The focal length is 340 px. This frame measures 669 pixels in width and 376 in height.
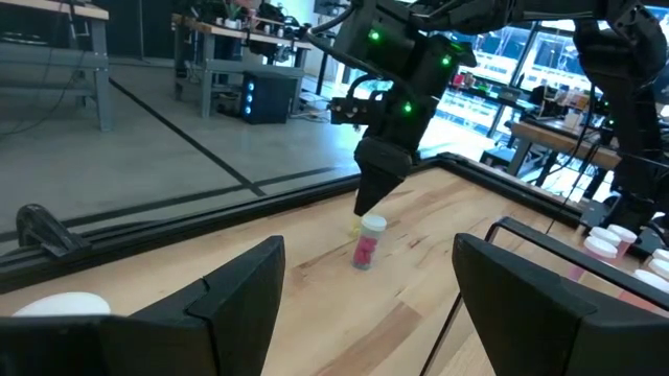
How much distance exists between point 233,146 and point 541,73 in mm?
2967

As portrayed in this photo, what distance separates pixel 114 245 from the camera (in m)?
0.318

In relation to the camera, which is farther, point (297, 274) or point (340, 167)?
point (340, 167)

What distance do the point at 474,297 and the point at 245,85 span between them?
3295 mm

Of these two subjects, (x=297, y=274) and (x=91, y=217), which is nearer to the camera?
(x=297, y=274)

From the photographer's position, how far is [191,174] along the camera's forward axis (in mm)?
2107

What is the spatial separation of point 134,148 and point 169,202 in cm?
73.4

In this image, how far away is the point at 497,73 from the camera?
3.441m

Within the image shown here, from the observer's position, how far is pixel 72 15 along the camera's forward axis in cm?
186.0

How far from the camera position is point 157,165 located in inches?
83.25

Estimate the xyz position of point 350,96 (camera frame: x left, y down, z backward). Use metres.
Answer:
(-0.014, -0.104, -0.372)

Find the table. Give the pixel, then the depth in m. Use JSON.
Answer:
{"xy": [314, 277], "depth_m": 0.365}

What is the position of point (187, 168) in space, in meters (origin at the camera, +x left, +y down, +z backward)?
(0.962, -0.145, -2.166)

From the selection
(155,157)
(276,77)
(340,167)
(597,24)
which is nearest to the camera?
(597,24)

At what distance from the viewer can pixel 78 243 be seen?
298 mm

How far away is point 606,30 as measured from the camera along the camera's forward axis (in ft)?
1.380

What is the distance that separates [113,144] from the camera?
7.292ft

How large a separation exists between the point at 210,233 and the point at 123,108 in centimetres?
306.7
